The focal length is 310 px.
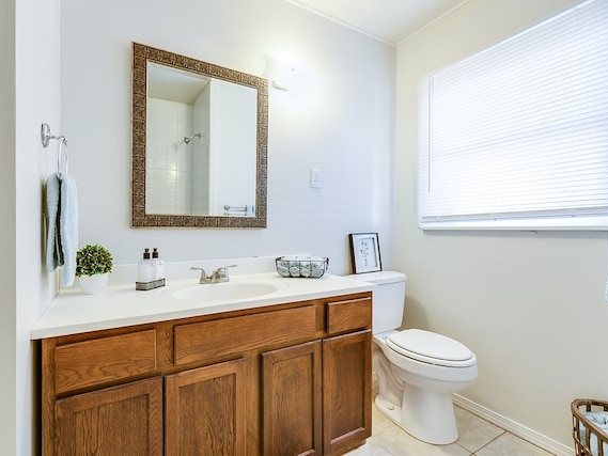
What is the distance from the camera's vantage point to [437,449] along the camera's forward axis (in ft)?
5.04

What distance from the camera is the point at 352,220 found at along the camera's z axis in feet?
6.82

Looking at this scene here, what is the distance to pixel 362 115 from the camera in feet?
7.01

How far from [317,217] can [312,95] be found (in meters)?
0.75

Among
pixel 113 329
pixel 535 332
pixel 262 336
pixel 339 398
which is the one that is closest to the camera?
pixel 113 329

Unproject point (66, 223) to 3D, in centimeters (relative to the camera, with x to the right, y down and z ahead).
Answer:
(-72, -1, 89)

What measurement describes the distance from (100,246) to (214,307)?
597 mm

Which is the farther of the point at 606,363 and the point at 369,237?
the point at 369,237

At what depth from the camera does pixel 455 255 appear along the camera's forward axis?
1.93 m

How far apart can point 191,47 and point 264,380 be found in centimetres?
157

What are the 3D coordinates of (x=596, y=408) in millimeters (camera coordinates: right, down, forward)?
(1272, 787, 1396)

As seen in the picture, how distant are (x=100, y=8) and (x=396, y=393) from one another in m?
2.48

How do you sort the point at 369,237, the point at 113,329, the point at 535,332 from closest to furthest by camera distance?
the point at 113,329 < the point at 535,332 < the point at 369,237

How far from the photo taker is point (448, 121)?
200 centimetres

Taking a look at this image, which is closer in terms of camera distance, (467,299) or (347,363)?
(347,363)

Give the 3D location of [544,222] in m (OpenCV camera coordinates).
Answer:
(1.18, -0.03, 1.56)

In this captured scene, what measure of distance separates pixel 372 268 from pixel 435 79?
4.33ft

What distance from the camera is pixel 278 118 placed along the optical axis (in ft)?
5.80

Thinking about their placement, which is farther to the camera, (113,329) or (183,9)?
(183,9)

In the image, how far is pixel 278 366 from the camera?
3.85 ft

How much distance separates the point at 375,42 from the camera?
2191 mm

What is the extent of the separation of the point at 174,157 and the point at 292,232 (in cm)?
76

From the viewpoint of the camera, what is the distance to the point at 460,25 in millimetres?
1907
